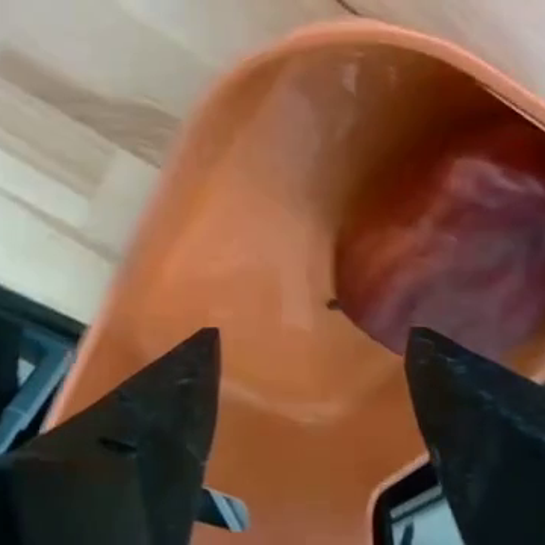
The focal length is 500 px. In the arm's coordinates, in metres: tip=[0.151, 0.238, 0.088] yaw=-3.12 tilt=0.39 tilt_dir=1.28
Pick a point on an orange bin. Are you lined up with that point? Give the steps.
Orange bin: at (330, 100)
Going straight down, the gripper lands at: (342, 169)
Gap right in the picture ~ -0.006 m
Gap up in the picture ~ 0.023 m
Picture right, in the arm's axes = (cos(yaw), sin(yaw)) = (cos(-3.12), sin(-3.12)) = (-1.000, -0.022)
Picture up, in the arm's axes = (-sin(yaw), cos(yaw)) = (0.022, -1.000)
Move = gap right * picture right + gap up * picture up = -0.006 * (-1.000, -0.022) + 0.023 * (0.022, -1.000) = (0.007, -0.023) m
New position = tip + move = (0.151, 0.238) + (0.007, -0.023) = (0.158, 0.215) m
Distance to move = sqrt(0.007**2 + (-0.023)**2) = 0.024 m
Lined up (within 0.02 m)? 0.024 >= 0.02, so no
